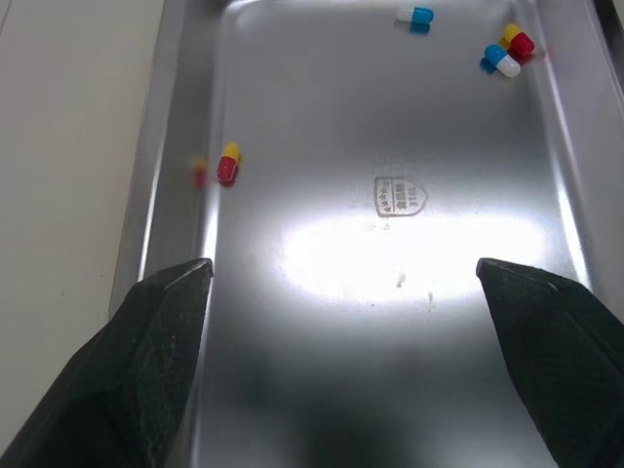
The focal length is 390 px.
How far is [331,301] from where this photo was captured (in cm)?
15.5

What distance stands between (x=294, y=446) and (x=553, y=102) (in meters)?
0.187

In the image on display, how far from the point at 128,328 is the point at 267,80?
0.536 feet

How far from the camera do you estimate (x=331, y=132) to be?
184 millimetres

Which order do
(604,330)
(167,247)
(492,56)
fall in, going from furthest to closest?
(492,56) > (167,247) > (604,330)

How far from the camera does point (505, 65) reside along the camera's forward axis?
18.4 cm

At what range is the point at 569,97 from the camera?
0.568ft

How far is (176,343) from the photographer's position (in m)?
0.074

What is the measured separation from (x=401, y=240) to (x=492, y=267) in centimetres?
7.0

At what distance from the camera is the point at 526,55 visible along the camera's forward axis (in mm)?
189

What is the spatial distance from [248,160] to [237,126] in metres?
0.020

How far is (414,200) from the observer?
169mm

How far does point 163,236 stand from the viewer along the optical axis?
0.145m

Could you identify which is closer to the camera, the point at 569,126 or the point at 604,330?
the point at 604,330

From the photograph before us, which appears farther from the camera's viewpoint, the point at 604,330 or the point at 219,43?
the point at 219,43

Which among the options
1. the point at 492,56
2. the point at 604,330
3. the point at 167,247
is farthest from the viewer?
the point at 492,56

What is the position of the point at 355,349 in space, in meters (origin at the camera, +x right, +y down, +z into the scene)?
(0.016, 0.044, 0.148)

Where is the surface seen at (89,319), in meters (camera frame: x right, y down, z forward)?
(-0.096, 0.036, 0.163)

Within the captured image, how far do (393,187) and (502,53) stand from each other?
8.9 cm

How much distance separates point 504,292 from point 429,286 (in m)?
0.068

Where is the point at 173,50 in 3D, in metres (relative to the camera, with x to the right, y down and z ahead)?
(-0.064, -0.084, 0.173)

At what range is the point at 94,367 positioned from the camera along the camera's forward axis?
0.057 meters

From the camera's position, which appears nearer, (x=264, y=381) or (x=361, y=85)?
(x=264, y=381)
